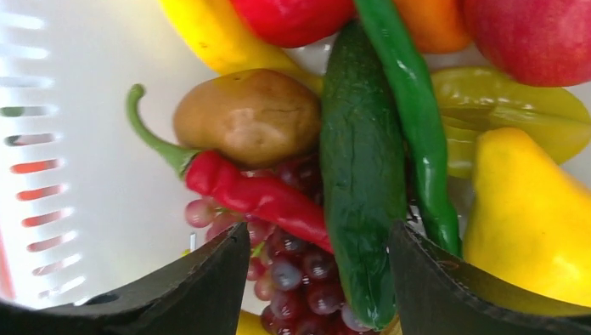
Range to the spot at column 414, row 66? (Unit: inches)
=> About 6.2 in from the camera.
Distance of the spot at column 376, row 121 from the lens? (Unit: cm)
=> The depth is 17.0 cm.
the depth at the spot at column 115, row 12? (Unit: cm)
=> I'd say 18.7 cm.
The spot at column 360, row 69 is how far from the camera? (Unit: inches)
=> Estimated at 7.1 in.
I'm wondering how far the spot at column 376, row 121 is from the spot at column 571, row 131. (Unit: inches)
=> Somewhere around 3.7 in.
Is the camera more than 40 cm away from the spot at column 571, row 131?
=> no
